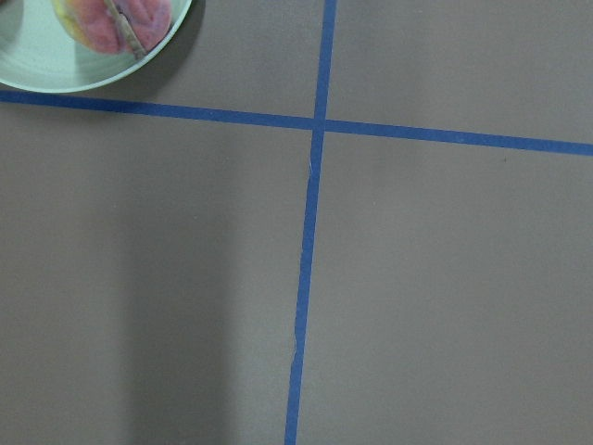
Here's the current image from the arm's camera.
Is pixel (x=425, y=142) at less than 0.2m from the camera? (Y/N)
N.
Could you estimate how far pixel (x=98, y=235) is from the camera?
The camera is 0.371m from pixel (x=98, y=235).
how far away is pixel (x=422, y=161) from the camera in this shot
It's about 0.378m away.
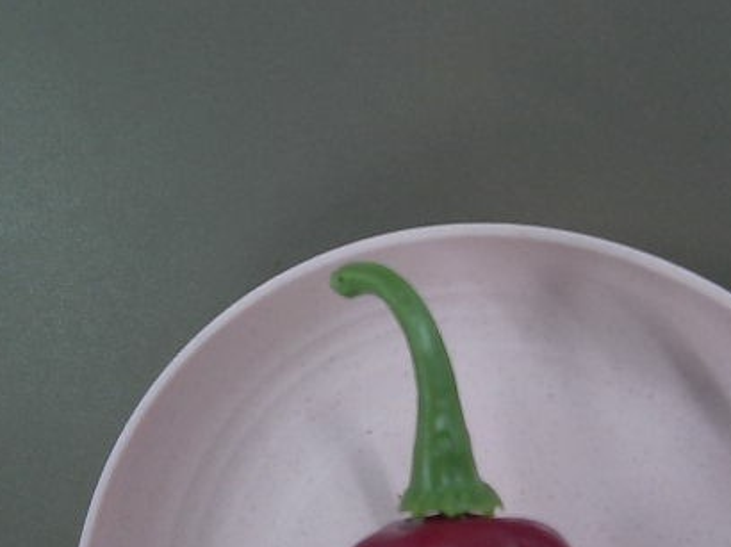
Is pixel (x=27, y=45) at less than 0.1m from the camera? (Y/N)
N.
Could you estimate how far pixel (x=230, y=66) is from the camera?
The camera is 0.240m from pixel (x=230, y=66).
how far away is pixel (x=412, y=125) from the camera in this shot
It's about 0.221m away.
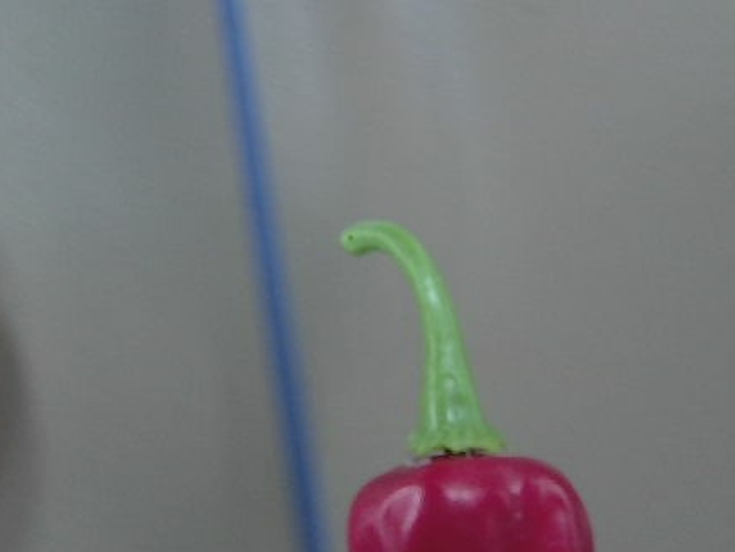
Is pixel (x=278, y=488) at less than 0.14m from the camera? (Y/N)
N.
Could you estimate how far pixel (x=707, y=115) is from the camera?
The camera is 0.273m from pixel (x=707, y=115).
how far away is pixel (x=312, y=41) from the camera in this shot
It's about 0.307m away.
